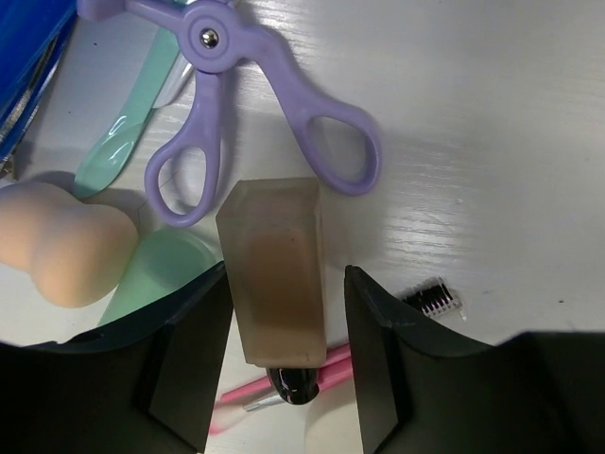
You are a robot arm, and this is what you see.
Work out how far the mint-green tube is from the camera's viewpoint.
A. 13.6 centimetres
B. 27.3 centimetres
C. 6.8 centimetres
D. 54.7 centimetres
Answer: A
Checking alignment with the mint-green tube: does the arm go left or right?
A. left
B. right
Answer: A
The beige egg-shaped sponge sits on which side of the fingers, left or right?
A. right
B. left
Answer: B
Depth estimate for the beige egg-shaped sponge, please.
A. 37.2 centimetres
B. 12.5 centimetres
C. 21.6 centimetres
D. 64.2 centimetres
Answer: B
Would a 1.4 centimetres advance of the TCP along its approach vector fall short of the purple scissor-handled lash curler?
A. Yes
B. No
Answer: A
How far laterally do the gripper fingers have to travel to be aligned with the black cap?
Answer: 0.3 centimetres to the right
